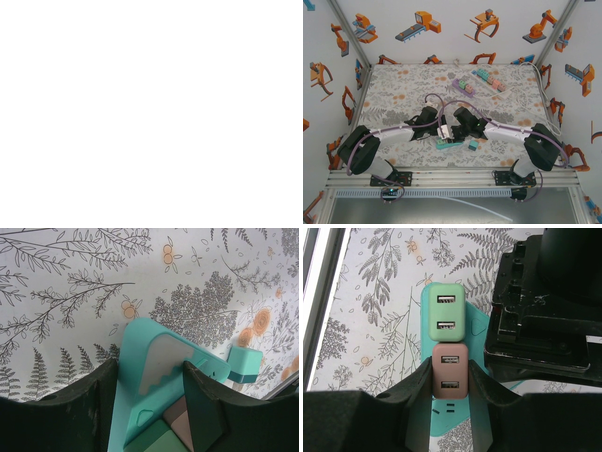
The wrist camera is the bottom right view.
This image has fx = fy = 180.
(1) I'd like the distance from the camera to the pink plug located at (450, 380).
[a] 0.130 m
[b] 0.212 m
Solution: a
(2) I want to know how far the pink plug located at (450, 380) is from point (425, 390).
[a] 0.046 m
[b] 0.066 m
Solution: a
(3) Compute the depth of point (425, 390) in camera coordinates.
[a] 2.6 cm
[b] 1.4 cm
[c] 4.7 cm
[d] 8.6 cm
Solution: d
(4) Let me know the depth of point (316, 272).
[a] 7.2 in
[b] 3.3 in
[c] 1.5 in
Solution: a
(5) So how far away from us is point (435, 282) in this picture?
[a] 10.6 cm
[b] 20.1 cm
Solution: b
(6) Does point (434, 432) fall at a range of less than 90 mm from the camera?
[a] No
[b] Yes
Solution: a
